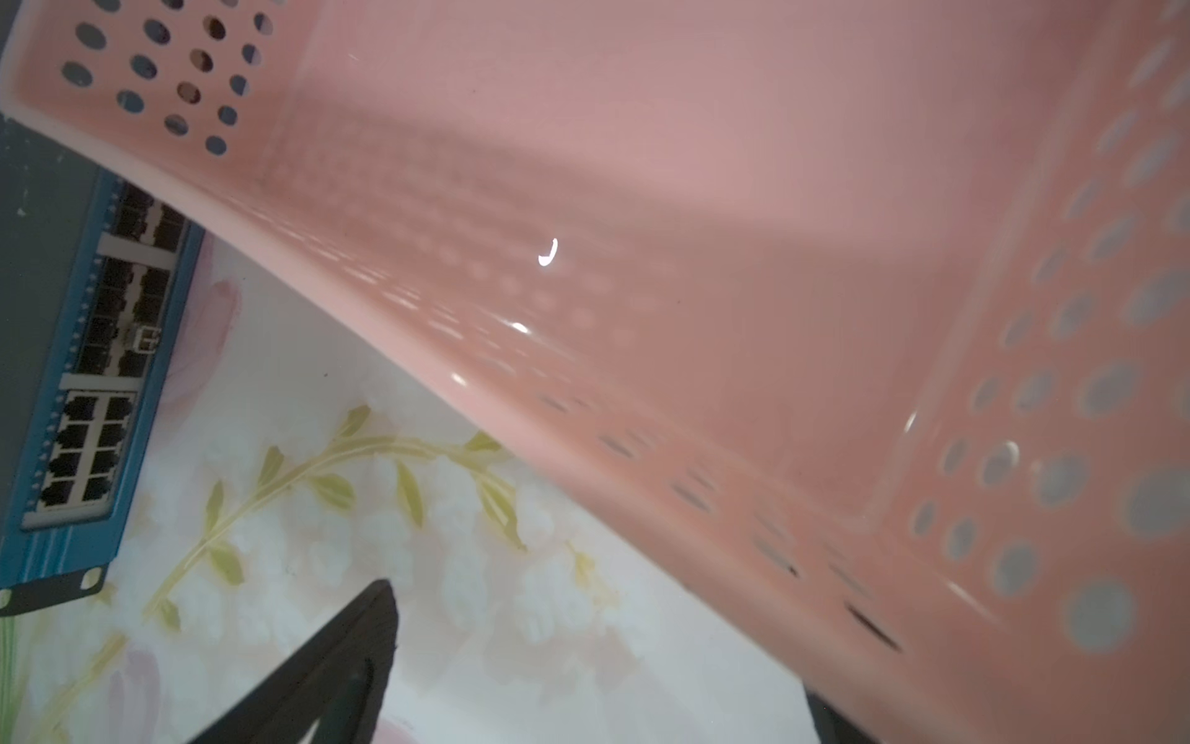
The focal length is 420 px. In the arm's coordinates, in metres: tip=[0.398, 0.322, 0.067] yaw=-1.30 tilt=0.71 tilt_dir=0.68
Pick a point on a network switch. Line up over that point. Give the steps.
Network switch: at (96, 360)
Going straight down, the gripper lands at: (641, 550)
Offset right in the picture ≈ -0.279 m
Offset up in the picture ≈ 0.071 m
Picture right, in the arm's axes = (cos(yaw), sin(yaw)) = (cos(-1.30), sin(-1.30)) = (0.267, -0.964)
Picture up, in the arm's axes = (-sin(yaw), cos(yaw)) = (0.964, 0.267)
Move = offset right × picture right + offset up × picture up = -0.279 × (0.267, -0.964) + 0.071 × (0.964, 0.267) = (-0.006, 0.288) m
New position = tip + move = (0.398, 0.322) + (-0.006, 0.288) = (0.392, 0.610) m
Distance to move = √((-0.006)² + 0.288²) = 0.288 m
Lined up already (within 0.02 m)? 0.288 ≥ 0.02, so no
